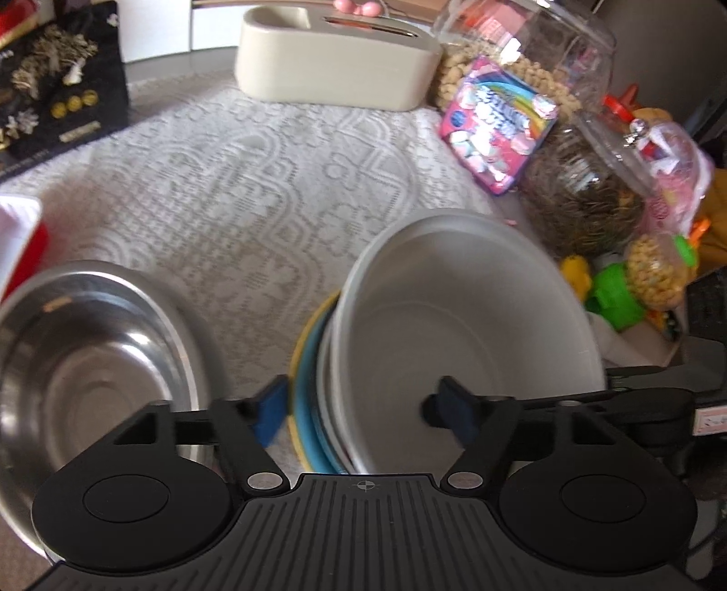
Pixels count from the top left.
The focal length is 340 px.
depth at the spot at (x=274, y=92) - 32.9 cm.
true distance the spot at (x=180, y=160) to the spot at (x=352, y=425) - 30.1 cm.
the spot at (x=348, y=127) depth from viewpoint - 35.4 cm.
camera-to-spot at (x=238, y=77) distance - 31.9 cm.
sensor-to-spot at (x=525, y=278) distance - 16.0 cm.
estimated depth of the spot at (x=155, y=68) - 97.2 cm.
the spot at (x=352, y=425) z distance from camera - 10.1 cm.
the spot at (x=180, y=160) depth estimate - 27.4 cm.
